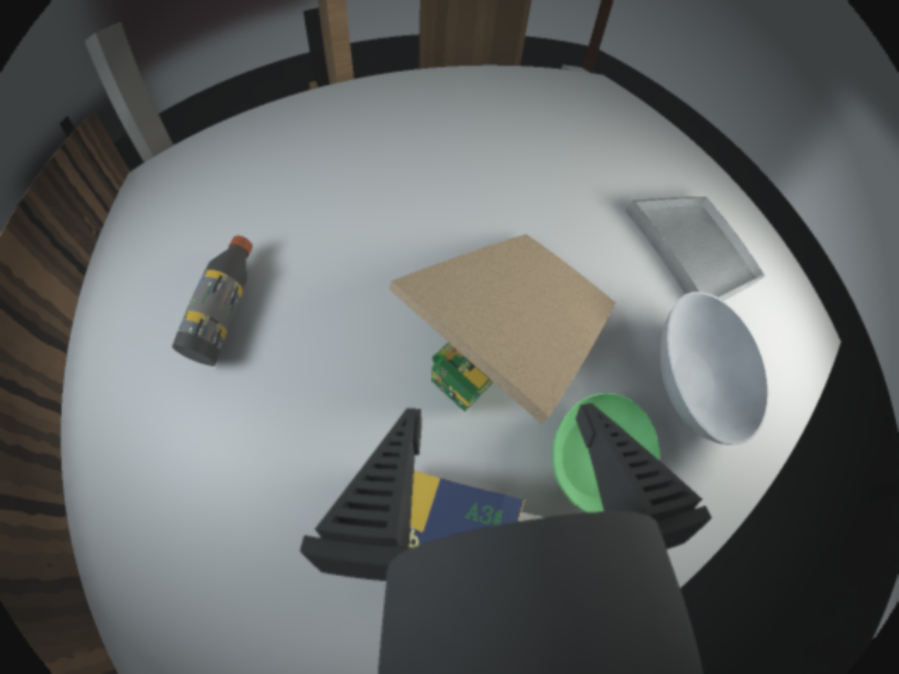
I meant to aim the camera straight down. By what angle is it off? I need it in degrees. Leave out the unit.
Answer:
26
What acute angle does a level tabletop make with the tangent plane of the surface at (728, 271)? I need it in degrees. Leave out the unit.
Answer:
0
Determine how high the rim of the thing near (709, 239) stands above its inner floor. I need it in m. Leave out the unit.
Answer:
0.020
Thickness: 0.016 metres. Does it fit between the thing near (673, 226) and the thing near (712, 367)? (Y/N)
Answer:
Y
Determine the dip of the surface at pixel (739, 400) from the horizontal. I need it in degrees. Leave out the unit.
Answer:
48
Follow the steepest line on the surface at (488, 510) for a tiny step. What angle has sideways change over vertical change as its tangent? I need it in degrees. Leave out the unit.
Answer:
53
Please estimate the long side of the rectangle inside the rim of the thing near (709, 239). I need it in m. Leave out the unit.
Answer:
0.236
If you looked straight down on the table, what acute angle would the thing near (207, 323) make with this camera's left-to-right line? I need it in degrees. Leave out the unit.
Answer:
85
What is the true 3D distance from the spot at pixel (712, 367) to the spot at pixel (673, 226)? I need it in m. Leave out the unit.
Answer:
0.248
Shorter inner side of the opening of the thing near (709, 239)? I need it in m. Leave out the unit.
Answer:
0.186
